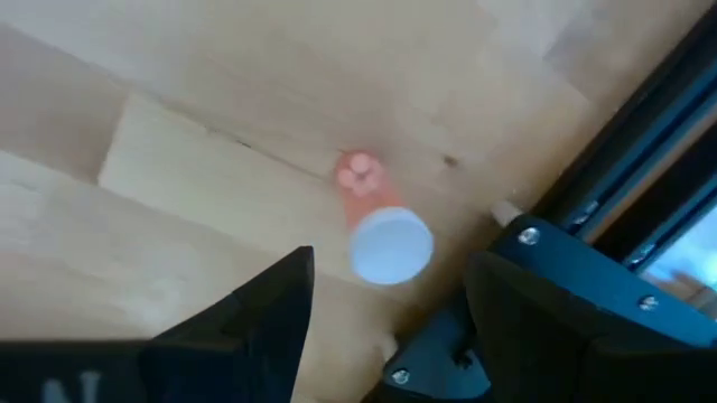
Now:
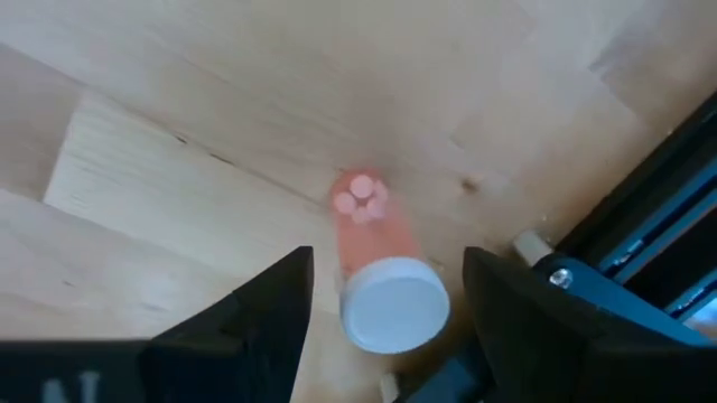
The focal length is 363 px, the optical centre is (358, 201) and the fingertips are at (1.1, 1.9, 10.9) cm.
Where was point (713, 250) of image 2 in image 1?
[659, 209]
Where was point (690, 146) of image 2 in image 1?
[632, 120]
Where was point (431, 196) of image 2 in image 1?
[419, 170]
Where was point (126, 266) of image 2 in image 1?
[162, 242]
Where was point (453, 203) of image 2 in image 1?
[437, 176]
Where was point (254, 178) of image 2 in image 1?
[271, 159]
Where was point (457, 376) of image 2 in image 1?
[446, 325]
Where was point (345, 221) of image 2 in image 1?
[348, 193]
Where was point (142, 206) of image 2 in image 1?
[178, 188]
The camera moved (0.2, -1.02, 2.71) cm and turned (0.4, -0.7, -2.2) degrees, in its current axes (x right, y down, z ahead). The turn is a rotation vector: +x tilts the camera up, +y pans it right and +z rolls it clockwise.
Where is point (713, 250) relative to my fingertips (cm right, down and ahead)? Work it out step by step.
In image 1: (659, 209)
Lens distortion: small
With the camera's turn undone = (659, 209) rotated by (-0.4, 0.7, 2.2) degrees = (666, 223)
Shift in x = 666 - 713 = -47 px
Pixels from centre = 666 - 358 = 308 px
Depth = (focal length * move right - pixels from centre * move ahead) / shift = (363 * 0.2 - 308 * 2.71) / (-47) = (72.6 - 834.68) / (-47) = -762.08 / (-47) = 16.2 cm
Right of the camera ≈ 16.0 cm
Down from the camera ≈ 2.2 cm
Offset = (right, down, depth) - fingertips = (16.0, 2.2, 16.2) - (1.1, 1.9, 10.9) = (14.9, 0.3, 5.3) cm
Would closing now pinch that exact spot? no
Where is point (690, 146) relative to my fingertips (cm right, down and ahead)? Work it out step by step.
In image 1: (632, 120)
Lens distortion: small
With the camera's turn undone = (632, 120) rotated by (-0.4, 0.7, 2.2) degrees = (642, 133)
Shift in x = 642 - 690 = -48 px
Pixels from centre = 642 - 358 = 284 px
Depth = (focal length * move right - pixels from centre * move ahead) / shift = (363 * 0.2 - 284 * 2.71) / (-48) = (72.6 - 769.64) / (-48) = -697.04 / (-48) = 14.5 cm
Right of the camera ≈ 13.5 cm
Down from the camera ≈ -2.3 cm
Offset = (right, down, depth) - fingertips = (13.5, -2.3, 14.5) - (1.1, 1.9, 10.9) = (12.4, -4.2, 3.6) cm
Would closing now pinch that exact spot? no
